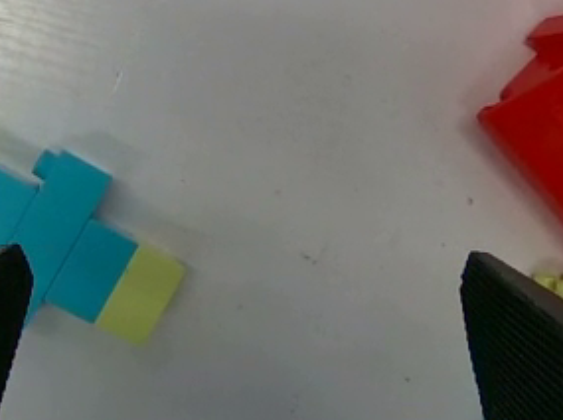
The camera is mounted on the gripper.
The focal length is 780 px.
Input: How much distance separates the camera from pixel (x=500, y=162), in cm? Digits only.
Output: 34.0
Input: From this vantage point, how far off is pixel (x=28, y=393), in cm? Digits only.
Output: 29.2
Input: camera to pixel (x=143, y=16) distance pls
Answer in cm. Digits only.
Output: 28.9
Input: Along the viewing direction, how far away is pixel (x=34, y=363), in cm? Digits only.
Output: 29.2
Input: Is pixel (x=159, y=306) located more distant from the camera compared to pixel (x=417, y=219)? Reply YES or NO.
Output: NO
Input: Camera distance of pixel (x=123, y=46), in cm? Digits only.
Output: 28.8
